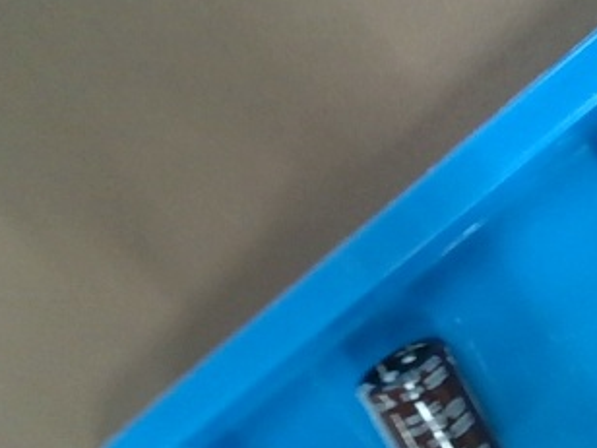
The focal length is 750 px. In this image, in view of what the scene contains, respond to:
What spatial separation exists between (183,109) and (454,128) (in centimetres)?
8.4

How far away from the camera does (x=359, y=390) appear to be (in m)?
0.222

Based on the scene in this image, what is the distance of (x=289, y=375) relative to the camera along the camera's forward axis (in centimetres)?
24.8

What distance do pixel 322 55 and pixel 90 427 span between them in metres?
0.158

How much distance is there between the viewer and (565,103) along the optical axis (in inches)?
6.99

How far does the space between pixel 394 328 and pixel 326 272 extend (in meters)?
0.044

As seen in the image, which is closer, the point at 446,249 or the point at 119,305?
the point at 446,249

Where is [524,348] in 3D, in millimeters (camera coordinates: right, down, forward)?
(70, 39, 226)

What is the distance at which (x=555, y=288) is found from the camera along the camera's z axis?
0.219 metres

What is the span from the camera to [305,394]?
0.250 meters

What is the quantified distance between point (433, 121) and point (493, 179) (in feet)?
0.130

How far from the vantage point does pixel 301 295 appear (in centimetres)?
20.8

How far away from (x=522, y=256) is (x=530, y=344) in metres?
0.029

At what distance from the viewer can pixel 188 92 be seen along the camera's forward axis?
0.240m

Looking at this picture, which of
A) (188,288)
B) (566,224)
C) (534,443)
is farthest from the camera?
(188,288)

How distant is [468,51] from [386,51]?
24 millimetres

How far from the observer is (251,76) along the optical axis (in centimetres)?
23.3

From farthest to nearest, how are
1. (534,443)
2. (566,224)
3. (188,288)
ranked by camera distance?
(188,288)
(534,443)
(566,224)

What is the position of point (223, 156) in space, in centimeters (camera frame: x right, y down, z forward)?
(-2.2, -2.1, 24.2)

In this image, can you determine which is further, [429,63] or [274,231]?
[274,231]

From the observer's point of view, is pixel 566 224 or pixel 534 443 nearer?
pixel 566 224

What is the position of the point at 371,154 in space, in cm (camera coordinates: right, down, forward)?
(2.2, -2.1, 22.8)

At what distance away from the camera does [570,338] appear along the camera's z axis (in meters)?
0.222
